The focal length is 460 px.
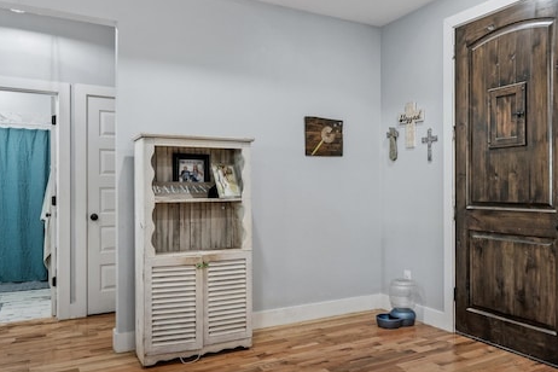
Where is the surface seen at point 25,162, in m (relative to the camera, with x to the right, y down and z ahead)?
(-3.11, -0.29, 5.64)

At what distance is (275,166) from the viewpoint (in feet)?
12.4

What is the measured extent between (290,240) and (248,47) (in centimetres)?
162

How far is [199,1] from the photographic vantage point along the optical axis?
3513 mm

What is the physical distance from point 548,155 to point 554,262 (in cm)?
66

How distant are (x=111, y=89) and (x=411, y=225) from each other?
2974 mm

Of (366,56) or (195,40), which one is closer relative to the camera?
(195,40)

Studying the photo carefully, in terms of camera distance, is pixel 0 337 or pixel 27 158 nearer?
pixel 0 337

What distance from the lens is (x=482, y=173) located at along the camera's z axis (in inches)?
128

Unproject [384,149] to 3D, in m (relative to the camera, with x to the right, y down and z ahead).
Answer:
(0.98, -0.34, 4.22)

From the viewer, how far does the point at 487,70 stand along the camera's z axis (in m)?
3.23

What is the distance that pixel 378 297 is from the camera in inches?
166

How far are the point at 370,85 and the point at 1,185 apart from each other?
446cm

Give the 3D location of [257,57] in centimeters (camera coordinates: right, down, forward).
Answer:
(-17, -105, 373)

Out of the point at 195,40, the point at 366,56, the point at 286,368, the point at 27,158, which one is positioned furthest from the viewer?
the point at 27,158

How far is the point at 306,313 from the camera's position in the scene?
12.7 feet

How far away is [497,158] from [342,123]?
54.5 inches

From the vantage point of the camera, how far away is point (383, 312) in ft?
13.5

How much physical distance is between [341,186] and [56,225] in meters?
2.58

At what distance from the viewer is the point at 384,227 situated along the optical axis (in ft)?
13.9

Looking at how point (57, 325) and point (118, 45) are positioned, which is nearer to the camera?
point (118, 45)

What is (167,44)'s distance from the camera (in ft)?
11.1

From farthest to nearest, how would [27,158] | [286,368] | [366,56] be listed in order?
[27,158] → [366,56] → [286,368]
